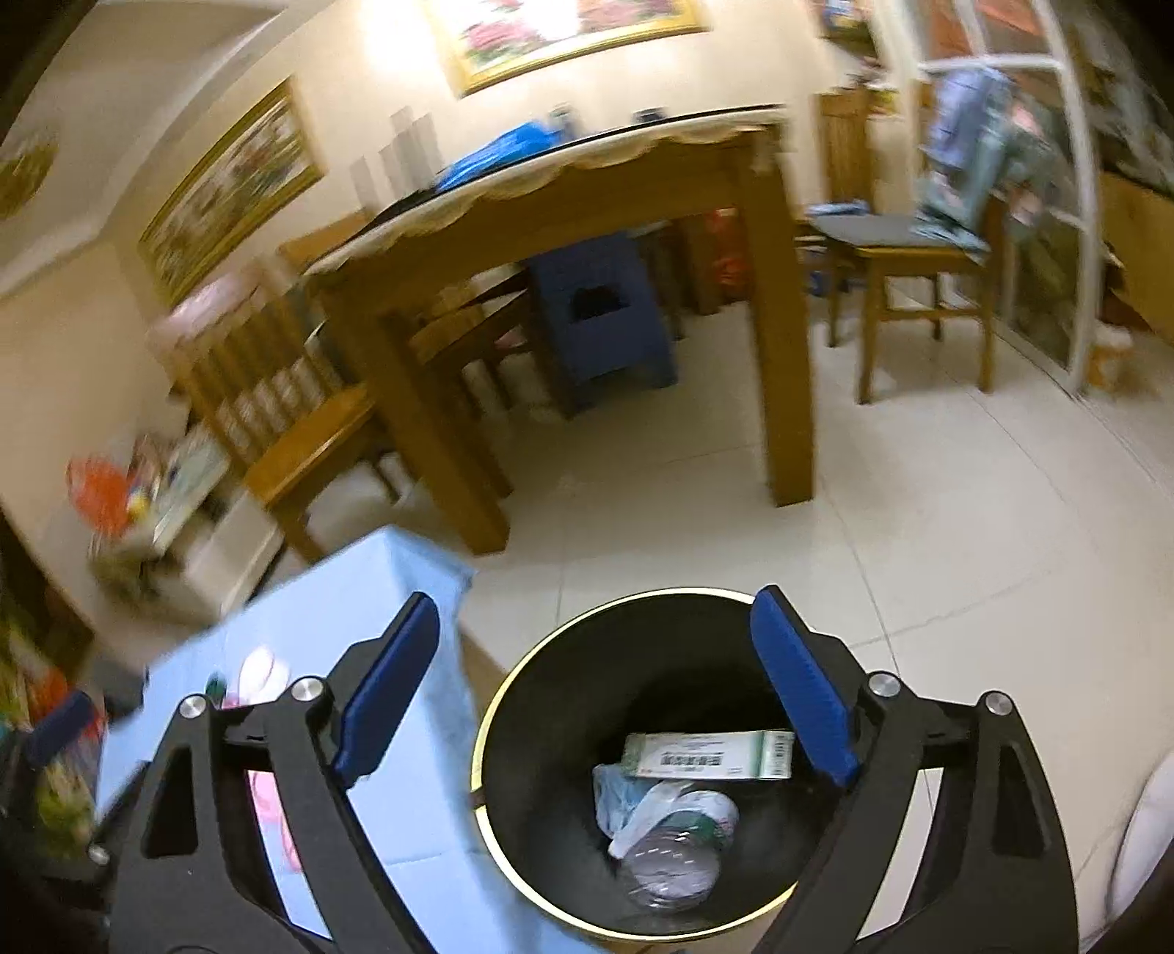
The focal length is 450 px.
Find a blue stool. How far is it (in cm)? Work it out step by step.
Location: (601, 312)
Opposite edges: (551, 336), (657, 303)
Apparent span = √((657 − 551)² + (336 − 303)²) = 111 px
Real span ≈ 33.9 cm
Distance from the camera = focal length × real span ÷ apparent span = 450 × 33.9 ÷ 111 = 137.4 cm
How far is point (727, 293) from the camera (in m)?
1.86
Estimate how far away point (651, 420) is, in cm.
132.9
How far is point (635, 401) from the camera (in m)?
1.45
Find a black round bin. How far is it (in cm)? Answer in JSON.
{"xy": [666, 660], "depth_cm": 34.9}
